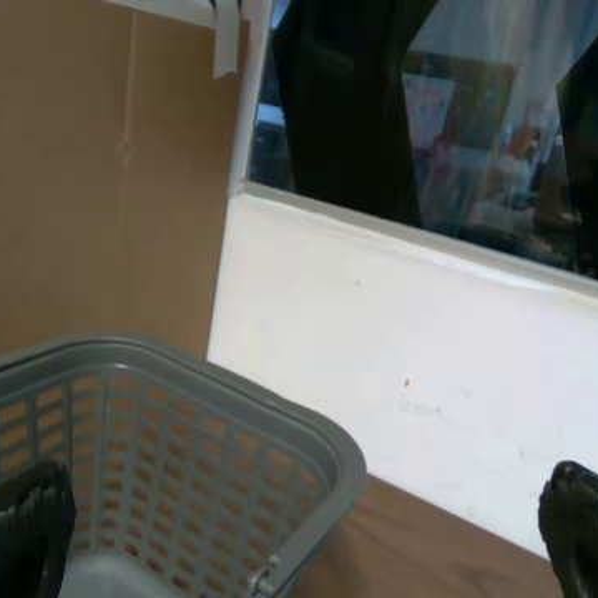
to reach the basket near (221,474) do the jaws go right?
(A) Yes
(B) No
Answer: (B) No
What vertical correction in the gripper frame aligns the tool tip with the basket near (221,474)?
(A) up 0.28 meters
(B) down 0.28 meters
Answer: (B) down 0.28 meters
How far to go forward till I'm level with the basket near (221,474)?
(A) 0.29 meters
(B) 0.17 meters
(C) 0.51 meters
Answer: (A) 0.29 meters
